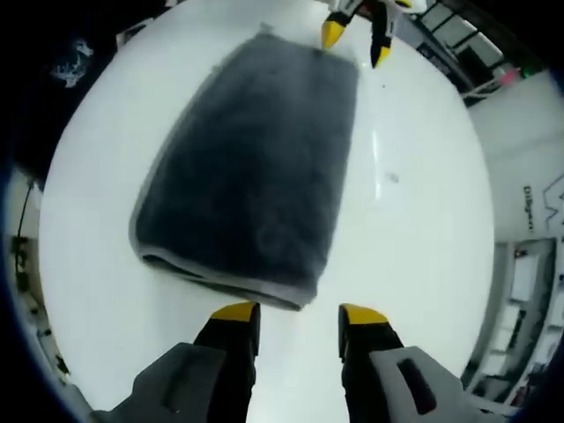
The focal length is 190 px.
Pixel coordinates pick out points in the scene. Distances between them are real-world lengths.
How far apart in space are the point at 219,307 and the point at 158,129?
0.21 meters

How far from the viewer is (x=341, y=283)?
0.642ft

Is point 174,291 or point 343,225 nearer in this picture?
point 174,291

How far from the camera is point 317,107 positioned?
18.1 centimetres

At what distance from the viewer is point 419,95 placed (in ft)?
0.99

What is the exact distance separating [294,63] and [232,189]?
190 millimetres

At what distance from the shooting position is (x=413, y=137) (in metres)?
0.26

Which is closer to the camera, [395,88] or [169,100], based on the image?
[169,100]

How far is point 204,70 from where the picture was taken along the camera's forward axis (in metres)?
0.18

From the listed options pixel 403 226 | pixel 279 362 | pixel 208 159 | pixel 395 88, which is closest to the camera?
pixel 208 159

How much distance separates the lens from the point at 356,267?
20.2 cm

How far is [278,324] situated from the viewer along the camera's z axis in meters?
0.17

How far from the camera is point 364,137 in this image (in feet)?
0.74

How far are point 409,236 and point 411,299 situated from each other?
9.8 centimetres

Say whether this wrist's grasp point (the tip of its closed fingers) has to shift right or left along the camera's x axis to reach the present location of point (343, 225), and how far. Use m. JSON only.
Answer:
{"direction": "right", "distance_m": 0.044}

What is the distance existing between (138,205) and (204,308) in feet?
0.42

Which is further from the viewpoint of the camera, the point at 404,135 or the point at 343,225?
the point at 404,135

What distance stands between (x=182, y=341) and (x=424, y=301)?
0.35 meters

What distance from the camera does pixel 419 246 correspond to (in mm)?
234

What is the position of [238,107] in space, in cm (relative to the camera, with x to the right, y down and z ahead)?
(-5.4, -11.0, 15.3)

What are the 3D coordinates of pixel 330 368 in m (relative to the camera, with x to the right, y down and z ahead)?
(0.049, 0.193, 0.181)

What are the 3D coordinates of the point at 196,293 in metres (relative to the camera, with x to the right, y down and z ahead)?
(-0.096, 0.072, 0.157)

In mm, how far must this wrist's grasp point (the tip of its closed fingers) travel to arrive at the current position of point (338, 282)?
79

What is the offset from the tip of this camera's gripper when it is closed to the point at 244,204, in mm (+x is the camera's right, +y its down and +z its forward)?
(-50, -67, 18)

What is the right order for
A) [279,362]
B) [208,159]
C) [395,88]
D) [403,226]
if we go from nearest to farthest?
[208,159], [279,362], [403,226], [395,88]

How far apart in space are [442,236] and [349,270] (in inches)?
8.47

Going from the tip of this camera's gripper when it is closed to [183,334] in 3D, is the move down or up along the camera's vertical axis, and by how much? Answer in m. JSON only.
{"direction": "down", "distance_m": 0.067}
